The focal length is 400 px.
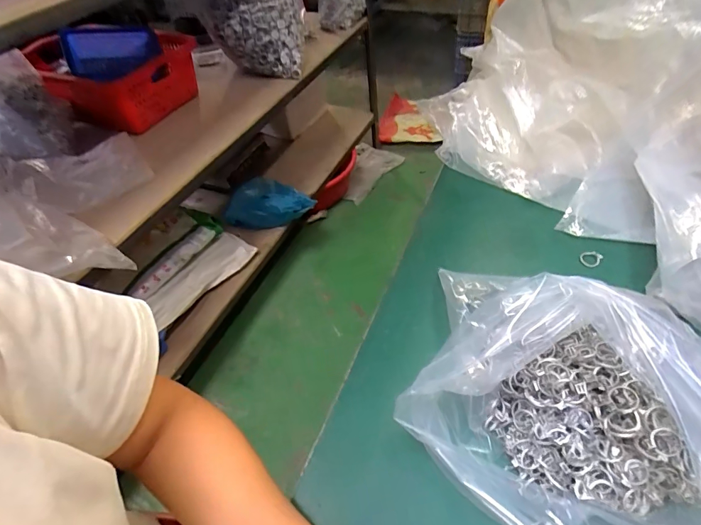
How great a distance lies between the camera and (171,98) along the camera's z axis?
111.4cm

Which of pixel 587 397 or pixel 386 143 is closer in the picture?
pixel 587 397

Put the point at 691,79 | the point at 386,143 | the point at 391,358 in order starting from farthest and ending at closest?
the point at 386,143 > the point at 691,79 > the point at 391,358

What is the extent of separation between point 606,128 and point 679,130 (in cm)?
8.2

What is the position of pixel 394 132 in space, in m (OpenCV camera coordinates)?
(0.204, -0.602, 1.831)

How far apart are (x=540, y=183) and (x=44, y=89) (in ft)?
3.92

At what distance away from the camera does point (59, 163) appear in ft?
3.12

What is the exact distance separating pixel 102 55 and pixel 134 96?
0.23 metres

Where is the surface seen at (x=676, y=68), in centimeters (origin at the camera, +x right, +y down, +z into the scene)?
(42.3, -25.2, 51.5)

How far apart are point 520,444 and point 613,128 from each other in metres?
0.44

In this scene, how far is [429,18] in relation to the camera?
2.18m

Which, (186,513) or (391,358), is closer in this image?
(186,513)

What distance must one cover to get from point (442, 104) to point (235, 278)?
2.589ft

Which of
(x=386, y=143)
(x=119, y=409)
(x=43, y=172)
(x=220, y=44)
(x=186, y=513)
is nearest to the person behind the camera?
(x=119, y=409)

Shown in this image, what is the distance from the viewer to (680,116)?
20.10 inches

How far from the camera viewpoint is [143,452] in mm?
323

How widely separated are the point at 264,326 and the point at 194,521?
1075 mm

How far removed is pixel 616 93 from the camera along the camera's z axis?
0.52 m

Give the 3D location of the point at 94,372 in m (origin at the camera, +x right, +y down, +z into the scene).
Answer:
(-0.158, 0.068, 0.245)

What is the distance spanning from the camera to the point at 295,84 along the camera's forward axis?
1.12 m

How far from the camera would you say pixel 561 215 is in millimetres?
533

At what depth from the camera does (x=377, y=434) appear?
1.282 ft

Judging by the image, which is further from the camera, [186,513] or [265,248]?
[265,248]
